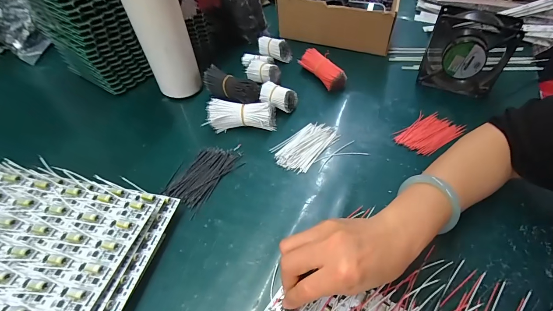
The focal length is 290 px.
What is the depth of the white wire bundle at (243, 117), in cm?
41.8
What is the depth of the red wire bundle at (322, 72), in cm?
49.2
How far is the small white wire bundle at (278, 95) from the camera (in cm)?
44.6
